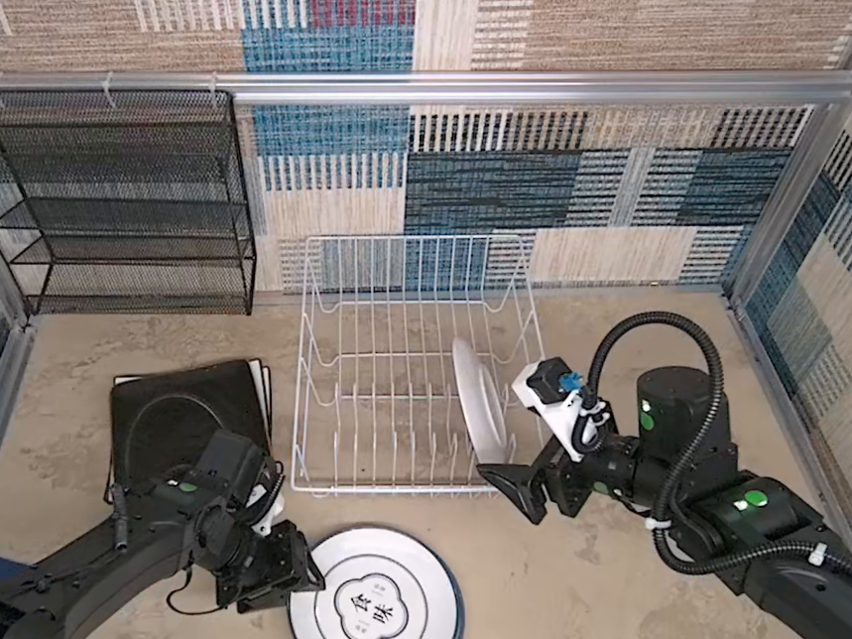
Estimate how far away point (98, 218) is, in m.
1.15
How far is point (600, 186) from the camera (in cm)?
112.3
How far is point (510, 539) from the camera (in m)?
0.96
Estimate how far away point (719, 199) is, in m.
1.14
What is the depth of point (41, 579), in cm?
50.2
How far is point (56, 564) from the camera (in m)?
0.52
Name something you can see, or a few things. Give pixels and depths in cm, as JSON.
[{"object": "black mesh shelf rack", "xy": [67, 190], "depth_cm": 110.7}]
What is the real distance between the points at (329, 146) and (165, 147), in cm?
22.9
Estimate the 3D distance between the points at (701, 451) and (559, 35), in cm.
59.8
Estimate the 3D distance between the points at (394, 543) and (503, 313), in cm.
45.4
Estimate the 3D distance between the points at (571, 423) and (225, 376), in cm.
56.8
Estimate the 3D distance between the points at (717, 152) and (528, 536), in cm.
61.3
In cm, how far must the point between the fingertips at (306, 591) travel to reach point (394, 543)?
12.3
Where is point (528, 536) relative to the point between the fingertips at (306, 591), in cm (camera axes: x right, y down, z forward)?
27.6, -4.3, 9.4
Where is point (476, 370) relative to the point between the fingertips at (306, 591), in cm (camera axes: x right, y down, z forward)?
20.7, -25.4, 7.1
